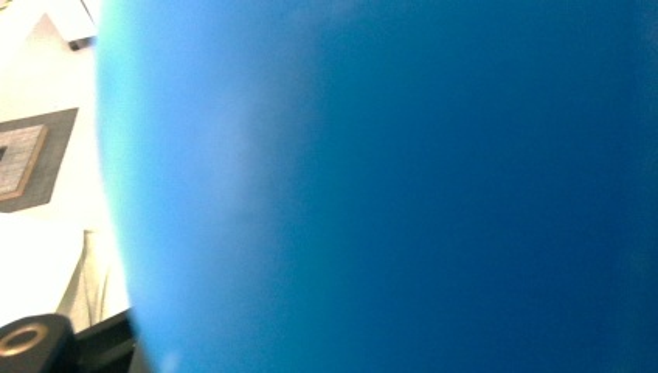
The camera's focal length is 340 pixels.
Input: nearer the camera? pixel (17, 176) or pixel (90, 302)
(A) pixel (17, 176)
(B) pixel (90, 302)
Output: (B)
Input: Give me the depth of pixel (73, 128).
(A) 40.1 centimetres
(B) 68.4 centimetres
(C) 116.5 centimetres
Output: (C)
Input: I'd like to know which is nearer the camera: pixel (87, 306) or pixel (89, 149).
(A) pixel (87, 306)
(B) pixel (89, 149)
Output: (A)
